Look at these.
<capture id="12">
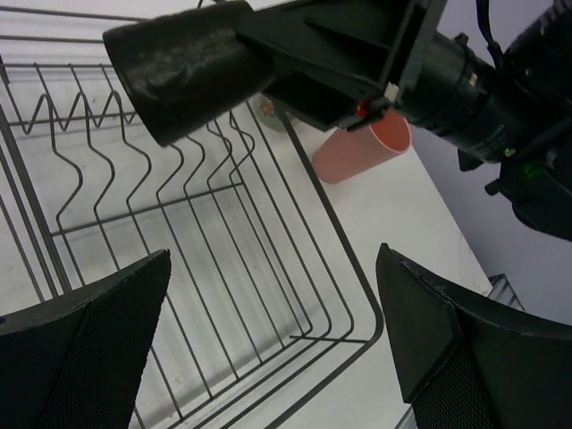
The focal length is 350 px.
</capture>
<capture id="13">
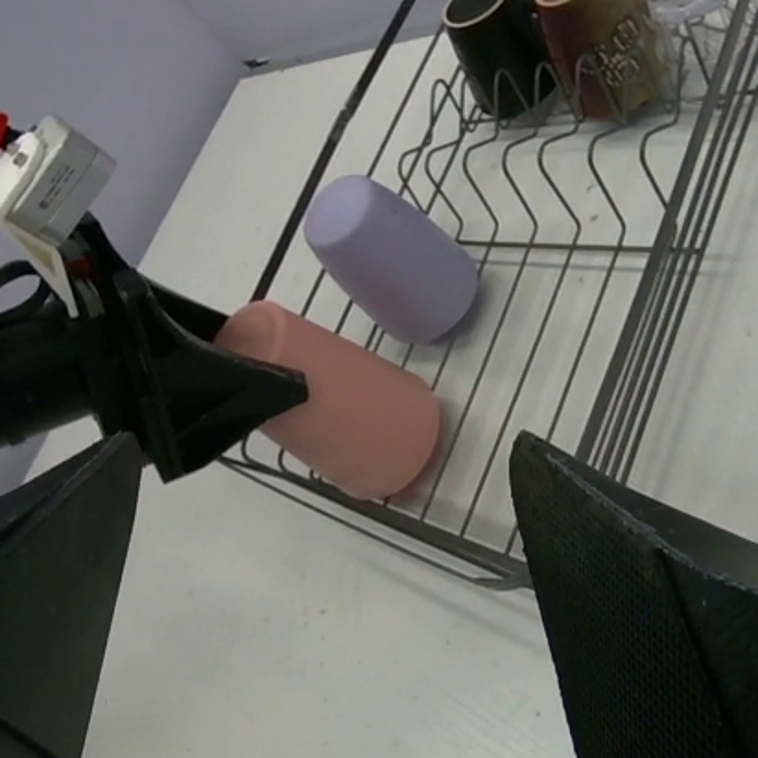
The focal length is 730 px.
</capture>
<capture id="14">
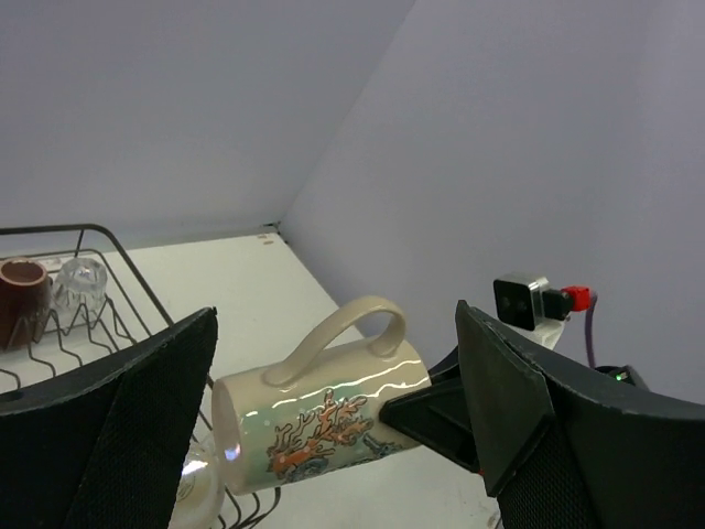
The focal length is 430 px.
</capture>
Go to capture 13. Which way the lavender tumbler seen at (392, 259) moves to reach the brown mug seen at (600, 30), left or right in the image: right.
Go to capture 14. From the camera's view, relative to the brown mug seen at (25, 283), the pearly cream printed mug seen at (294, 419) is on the right.
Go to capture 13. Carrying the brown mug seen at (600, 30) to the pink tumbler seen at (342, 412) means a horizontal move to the left in the frame.
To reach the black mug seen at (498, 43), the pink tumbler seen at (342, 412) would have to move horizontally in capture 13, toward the right.
